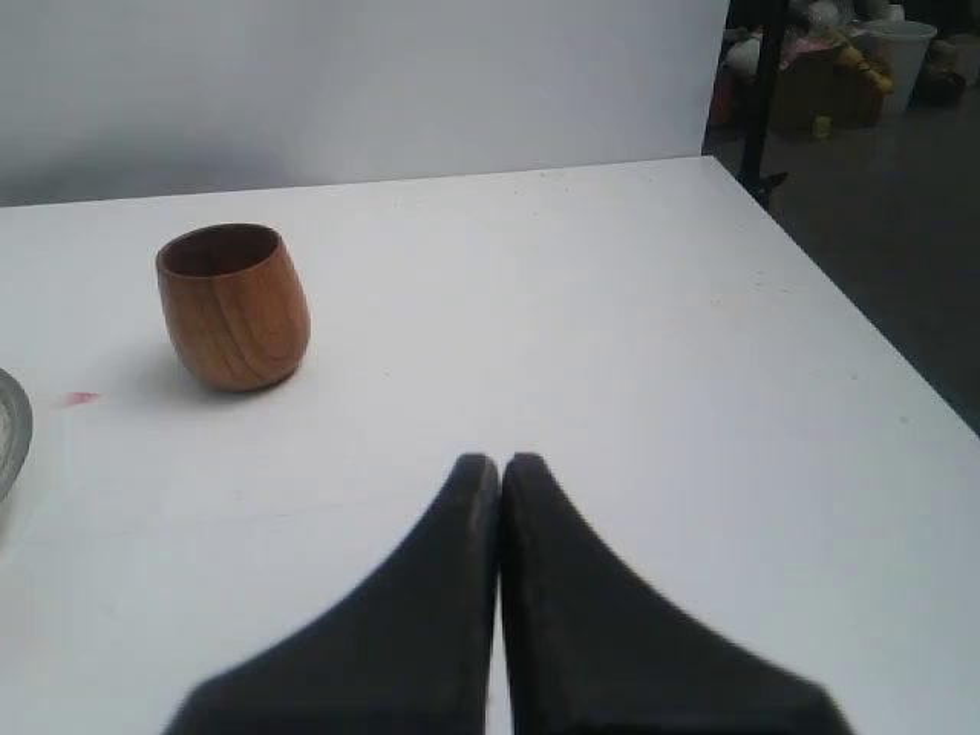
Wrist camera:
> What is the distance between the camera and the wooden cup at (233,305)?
39.1 centimetres
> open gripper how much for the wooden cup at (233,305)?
7.2 centimetres
